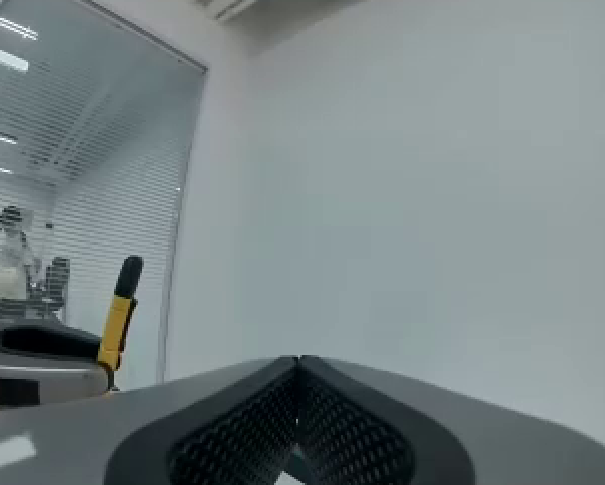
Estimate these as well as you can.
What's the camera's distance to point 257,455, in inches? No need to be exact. About 3 in
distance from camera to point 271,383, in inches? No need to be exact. About 3 in
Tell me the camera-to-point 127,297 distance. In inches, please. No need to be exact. About 8 in
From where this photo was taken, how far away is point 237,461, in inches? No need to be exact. About 3 in
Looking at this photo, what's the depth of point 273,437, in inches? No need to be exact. About 3 in
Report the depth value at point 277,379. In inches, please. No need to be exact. About 4 in
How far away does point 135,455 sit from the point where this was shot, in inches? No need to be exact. About 2 in
